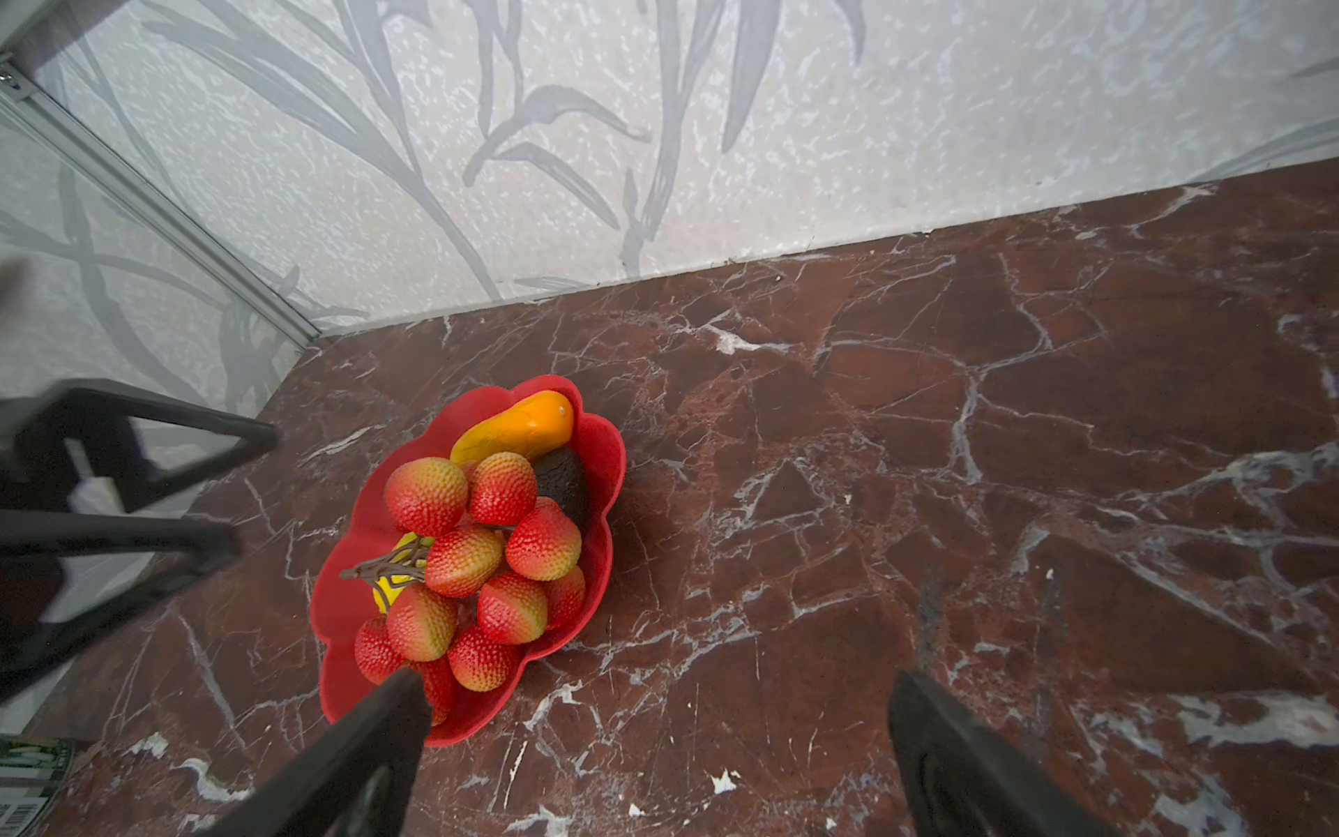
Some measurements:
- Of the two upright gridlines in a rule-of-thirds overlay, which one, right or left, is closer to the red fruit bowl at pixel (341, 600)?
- Left.
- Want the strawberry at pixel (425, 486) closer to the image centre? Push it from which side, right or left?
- Left.
